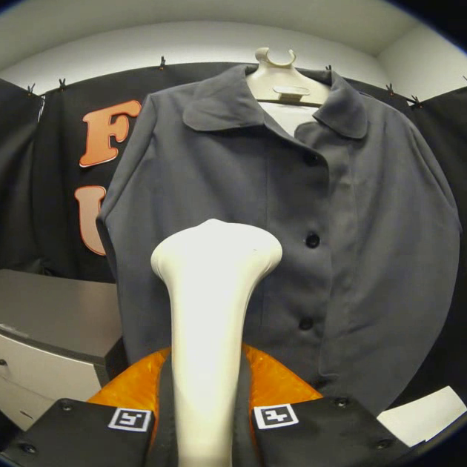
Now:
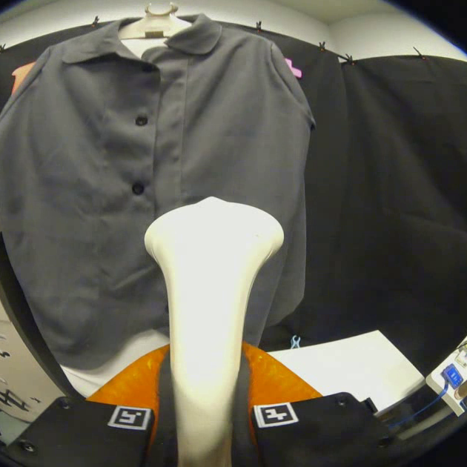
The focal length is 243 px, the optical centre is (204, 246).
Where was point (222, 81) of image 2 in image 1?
[384, 183]
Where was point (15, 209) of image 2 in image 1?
[144, 334]
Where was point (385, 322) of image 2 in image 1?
[453, 382]
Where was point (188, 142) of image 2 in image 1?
[362, 265]
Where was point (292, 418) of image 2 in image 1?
on the gripper
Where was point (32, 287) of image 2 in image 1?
hidden
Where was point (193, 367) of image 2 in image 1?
on the gripper
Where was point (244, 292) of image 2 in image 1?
moved
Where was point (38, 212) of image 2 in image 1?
hidden
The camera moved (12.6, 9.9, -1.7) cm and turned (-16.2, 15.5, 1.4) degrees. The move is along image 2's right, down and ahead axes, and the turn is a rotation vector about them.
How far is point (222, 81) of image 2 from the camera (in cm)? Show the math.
Same point in image 1: (384, 183)
Lens distortion: too large to triangulate
Depth by eye ≈ 25.8 cm
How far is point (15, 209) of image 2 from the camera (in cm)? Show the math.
Same point in image 1: (144, 334)
Lens distortion: too large to triangulate
Depth by eye ≈ 24.7 cm
